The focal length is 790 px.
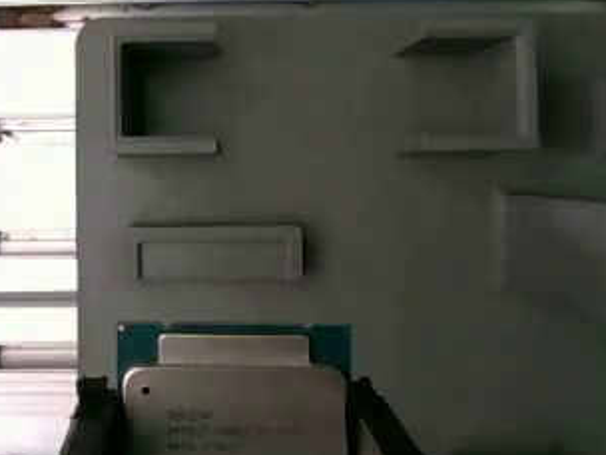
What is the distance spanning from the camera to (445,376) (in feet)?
0.93

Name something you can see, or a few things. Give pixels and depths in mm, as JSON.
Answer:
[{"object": "grey fixture plate", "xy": [381, 230], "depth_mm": 276}]

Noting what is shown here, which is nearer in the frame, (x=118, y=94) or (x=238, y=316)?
(x=118, y=94)

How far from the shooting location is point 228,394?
154mm

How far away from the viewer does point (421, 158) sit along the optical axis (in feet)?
0.90

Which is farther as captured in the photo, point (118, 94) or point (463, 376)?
point (463, 376)

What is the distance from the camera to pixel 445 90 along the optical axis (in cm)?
27.4

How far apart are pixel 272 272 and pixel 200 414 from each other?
0.11 m

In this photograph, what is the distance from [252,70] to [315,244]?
0.205 ft

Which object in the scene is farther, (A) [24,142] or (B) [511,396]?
(B) [511,396]

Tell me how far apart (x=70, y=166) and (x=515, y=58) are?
5.80 inches

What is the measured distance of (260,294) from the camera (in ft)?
0.89

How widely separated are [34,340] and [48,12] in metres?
0.12

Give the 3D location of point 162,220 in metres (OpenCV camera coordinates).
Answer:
(-0.048, -0.002, 0.266)

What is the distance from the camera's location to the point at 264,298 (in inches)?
10.70

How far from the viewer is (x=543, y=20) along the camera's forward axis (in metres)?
0.28

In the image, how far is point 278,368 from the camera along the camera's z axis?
15.6 cm

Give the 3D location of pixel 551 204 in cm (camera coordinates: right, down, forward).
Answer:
(7.1, -0.7, 24.2)
